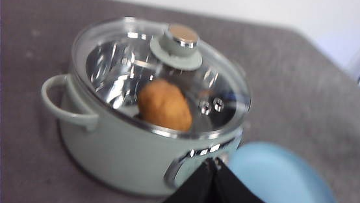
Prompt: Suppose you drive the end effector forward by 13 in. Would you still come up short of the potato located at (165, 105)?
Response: No.

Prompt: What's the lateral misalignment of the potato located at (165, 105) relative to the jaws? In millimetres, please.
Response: 63 to the left

